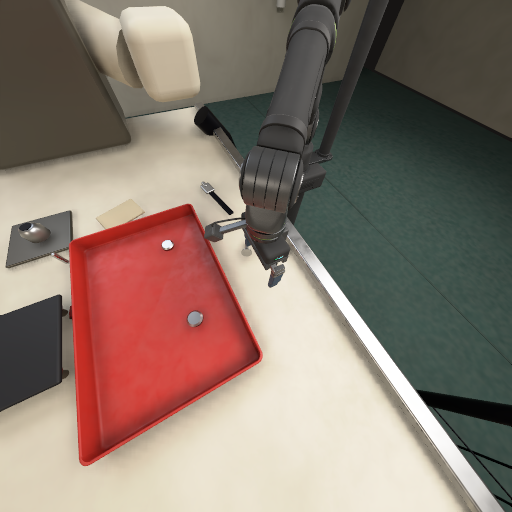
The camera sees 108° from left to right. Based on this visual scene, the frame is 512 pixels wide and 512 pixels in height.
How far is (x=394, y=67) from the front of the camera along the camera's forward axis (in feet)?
11.98

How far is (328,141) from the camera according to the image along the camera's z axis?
832mm

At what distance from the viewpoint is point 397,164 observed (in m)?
2.32

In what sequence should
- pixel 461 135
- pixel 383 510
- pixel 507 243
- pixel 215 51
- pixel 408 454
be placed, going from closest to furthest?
pixel 383 510 → pixel 408 454 → pixel 507 243 → pixel 215 51 → pixel 461 135

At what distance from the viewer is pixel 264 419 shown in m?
0.42

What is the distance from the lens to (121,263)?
0.59 meters

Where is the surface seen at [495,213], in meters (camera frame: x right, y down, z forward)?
(2.524, -0.448, 1.962)

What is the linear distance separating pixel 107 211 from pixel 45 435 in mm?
630

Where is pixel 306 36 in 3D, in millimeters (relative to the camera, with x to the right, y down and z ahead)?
(70, -303, 257)

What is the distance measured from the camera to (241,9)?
2.32 m

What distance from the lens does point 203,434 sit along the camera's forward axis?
40.5 centimetres

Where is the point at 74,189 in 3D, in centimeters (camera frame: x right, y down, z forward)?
(-73.3, -26.8, 75.2)

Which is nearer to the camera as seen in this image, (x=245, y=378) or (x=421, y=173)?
(x=245, y=378)

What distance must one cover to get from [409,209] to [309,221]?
3.610ft

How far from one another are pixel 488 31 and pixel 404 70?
110.1 cm

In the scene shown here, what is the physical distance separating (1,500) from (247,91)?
416.4cm

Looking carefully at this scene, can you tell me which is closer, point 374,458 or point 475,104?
point 374,458

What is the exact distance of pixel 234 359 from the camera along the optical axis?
0.47 metres

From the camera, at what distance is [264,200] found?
0.753 ft

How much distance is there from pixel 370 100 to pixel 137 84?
3.98 meters

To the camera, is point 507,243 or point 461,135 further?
point 461,135

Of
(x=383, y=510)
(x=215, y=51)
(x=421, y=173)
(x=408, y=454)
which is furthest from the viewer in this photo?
(x=215, y=51)

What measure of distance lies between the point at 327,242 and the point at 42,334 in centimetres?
173.5
